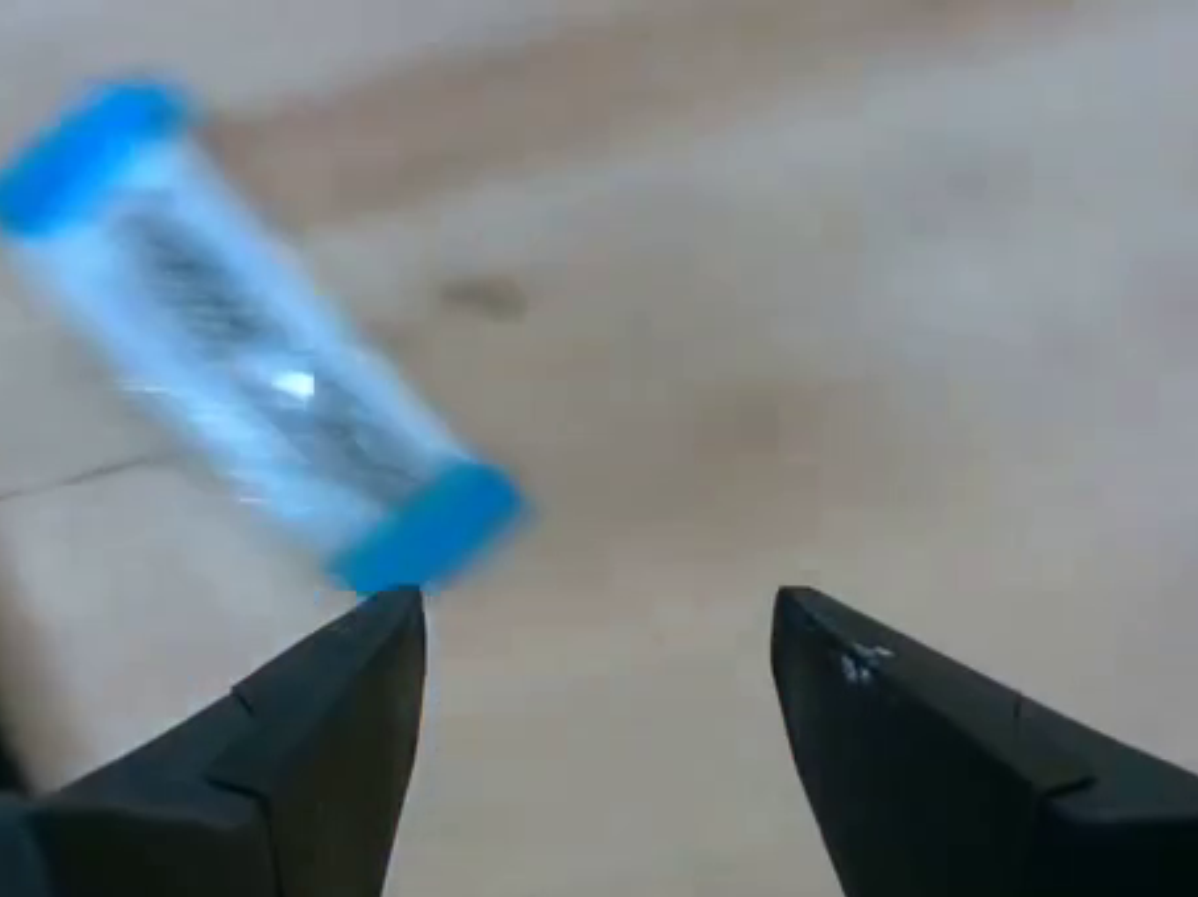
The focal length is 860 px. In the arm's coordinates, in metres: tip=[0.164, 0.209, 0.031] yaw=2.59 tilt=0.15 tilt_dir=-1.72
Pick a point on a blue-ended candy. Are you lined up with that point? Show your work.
Blue-ended candy: pixel (241, 346)
Where the gripper would land: (603, 538)
Gap right in the image ≈ -0.062 m
Gap up in the image ≈ 0.034 m
Image right, in the arm's axes = (cos(yaw), sin(yaw)) = (cos(2.59), sin(2.59)) = (-0.852, 0.524)
Image up, in the arm's axes = (-sin(yaw), cos(yaw)) = (-0.524, -0.852)
Move = gap right × image right + gap up × image up = -0.062 × (-0.852, 0.524) + 0.034 × (-0.524, -0.852) = (0.035, -0.061) m
New position = tip + move = (0.164, 0.209) + (0.035, -0.061) = (0.199, 0.148) m
Length of the move = √(0.035² + (-0.061)²) = 0.070 m
Lined up (within 0.02 m)? 0.070 ≥ 0.02, so no
